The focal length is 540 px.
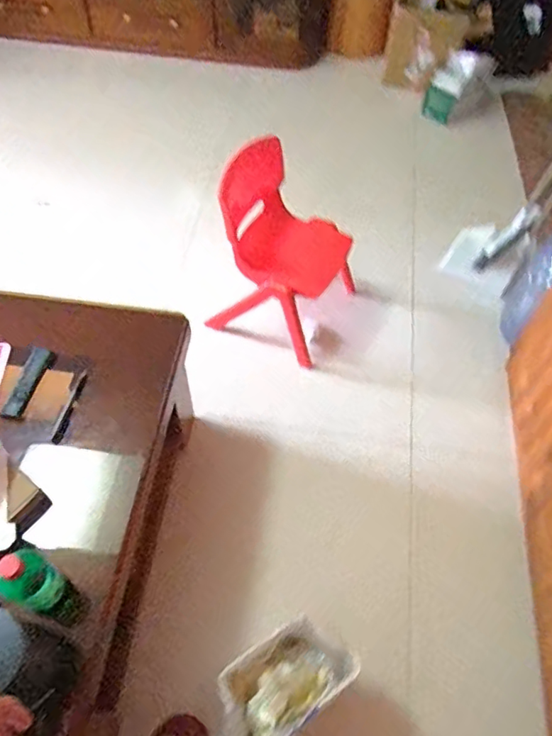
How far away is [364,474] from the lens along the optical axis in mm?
1662

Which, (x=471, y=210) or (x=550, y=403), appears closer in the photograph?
(x=550, y=403)

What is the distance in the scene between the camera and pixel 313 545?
65.55 inches

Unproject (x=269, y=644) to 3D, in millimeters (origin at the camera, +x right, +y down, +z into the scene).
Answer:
(-12, 535, 1054)

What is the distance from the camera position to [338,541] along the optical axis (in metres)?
1.636

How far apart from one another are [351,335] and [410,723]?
3.709 feet

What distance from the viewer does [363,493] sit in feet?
5.410

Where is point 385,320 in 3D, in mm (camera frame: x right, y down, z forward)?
(378, -165, 1876)

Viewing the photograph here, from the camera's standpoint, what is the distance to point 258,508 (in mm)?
1770

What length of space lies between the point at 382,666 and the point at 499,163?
222.6 cm

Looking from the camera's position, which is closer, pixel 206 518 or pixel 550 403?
pixel 550 403

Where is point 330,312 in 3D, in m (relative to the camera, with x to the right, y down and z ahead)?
(0.186, -0.191, 1.868)

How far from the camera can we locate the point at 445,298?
2118 millimetres

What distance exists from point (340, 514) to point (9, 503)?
3.259ft

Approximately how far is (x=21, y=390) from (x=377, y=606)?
1085 millimetres

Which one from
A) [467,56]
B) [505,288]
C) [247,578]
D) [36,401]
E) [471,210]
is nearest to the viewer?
[36,401]

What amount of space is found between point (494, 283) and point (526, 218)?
0.245 meters

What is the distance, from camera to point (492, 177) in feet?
8.569

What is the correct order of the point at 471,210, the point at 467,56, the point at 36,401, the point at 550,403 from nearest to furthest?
the point at 36,401
the point at 550,403
the point at 467,56
the point at 471,210

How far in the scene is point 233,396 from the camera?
5.971 ft

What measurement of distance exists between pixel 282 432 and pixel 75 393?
786 millimetres

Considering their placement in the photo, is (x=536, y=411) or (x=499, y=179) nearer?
(x=536, y=411)

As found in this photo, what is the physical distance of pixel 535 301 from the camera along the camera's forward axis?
1633 millimetres
